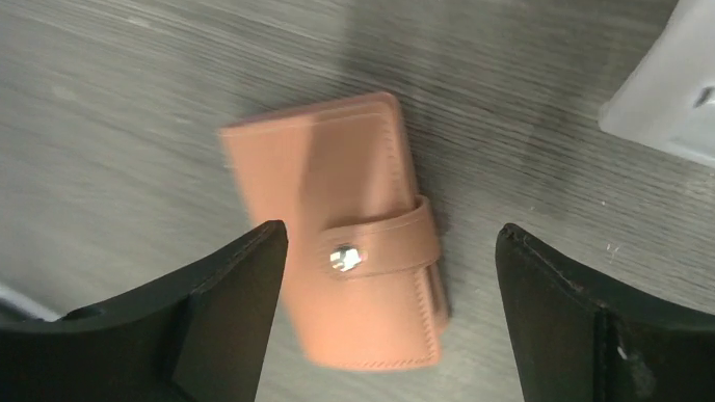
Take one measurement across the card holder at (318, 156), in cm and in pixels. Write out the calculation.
Actual span ≈ 10.6 cm
Opposite edges: (305, 107), (388, 369)
Span in the image = √((388 - 305)² + (369 - 107)²) = 275 px
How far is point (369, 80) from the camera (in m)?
0.162
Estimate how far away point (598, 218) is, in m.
0.152
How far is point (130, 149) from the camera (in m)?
0.217
